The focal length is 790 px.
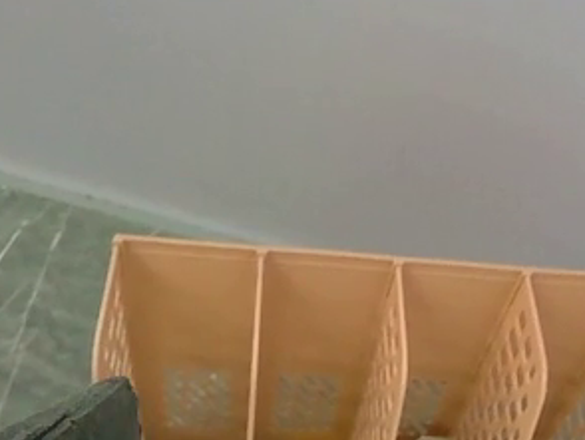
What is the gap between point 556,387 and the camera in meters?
0.54

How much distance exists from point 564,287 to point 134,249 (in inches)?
10.12

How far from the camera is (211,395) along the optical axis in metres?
0.58

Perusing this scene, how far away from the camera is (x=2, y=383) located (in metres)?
0.69

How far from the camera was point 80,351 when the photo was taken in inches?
28.35

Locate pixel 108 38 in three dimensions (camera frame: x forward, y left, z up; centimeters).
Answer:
(69.4, 15.0, 14.8)

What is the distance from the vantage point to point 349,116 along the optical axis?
2.197ft

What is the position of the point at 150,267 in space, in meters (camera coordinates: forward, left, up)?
(0.466, 0.081, -0.028)

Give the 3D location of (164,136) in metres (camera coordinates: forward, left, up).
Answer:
(0.754, 0.115, 0.075)

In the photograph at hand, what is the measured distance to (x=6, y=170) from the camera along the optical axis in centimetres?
85.5

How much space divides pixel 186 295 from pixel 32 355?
0.951ft

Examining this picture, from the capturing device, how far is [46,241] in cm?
80.2

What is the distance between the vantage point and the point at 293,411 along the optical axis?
0.59 metres

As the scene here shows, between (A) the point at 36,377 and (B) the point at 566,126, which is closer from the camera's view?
(B) the point at 566,126

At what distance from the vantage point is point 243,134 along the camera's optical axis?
0.72 metres

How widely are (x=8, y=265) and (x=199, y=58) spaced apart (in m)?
0.28

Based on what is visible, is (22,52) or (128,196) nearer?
(22,52)

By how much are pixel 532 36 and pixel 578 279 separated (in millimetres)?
196

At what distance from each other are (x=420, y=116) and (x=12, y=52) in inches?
14.37

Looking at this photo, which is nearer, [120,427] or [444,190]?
[120,427]

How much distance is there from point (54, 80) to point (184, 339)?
33.3 cm

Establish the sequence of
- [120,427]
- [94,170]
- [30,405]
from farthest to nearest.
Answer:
[94,170], [30,405], [120,427]

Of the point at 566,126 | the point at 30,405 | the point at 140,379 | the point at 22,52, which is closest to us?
the point at 140,379
